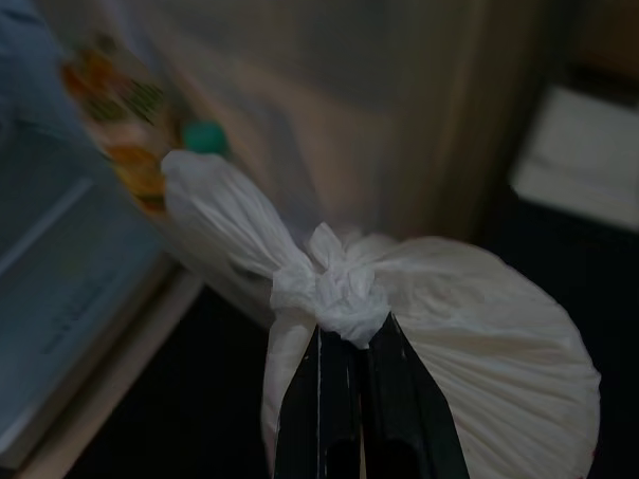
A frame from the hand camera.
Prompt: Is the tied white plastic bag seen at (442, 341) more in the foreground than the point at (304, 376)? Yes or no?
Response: No.

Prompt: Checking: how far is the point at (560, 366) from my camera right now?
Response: 11.7 centimetres.

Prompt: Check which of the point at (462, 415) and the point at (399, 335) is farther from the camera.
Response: The point at (462, 415).

